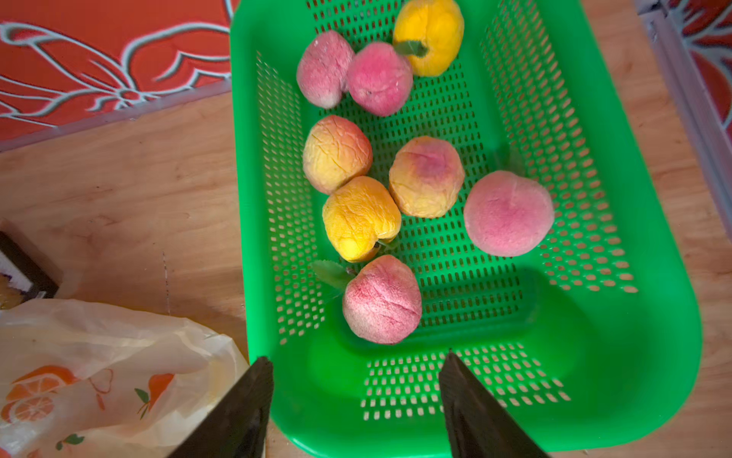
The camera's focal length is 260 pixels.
dist the pink peach near (383,299) to the green basket near (654,316)? Use a full sentence. -> The green basket near (654,316) lies at a distance from the pink peach near (383,299) of about 159 mm.
Based on this photo, what's the distance between the spot at (624,271) and the spot at (241,19)? Use a full sentence. -> Going straight from the spot at (624,271) to the spot at (241,19) covers 360 mm.
Please report the distance between the lens and the spot at (145,25). Use a full sentence. -> The depth of the spot at (145,25) is 288 mm.
Of the pink peach near (383,299) and the spot at (241,19), which has the smaller depth? Use a full sentence. -> In this photo, of the pink peach near (383,299) and the spot at (241,19), the one closer to the camera is the pink peach near (383,299).
How far into the scene is the green basket near (654,316), counting from the camera? Use a full sentence. -> Relative to the camera, the green basket near (654,316) sits at a depth of 148 mm.
From the camera's point of view, which is nearer: the spot at (249,432) or the spot at (471,43)? Use a full sentence. -> Of the two, the spot at (249,432) and the spot at (471,43), the one nearest the camera is the spot at (249,432).
the depth at the spot at (626,138)? Use a full sentence. -> In this image, the depth of the spot at (626,138) is roughly 159 mm.
Please report the distance between the lens and the spot at (337,307). Use a full sentence. -> The spot at (337,307) is at a depth of 258 mm.
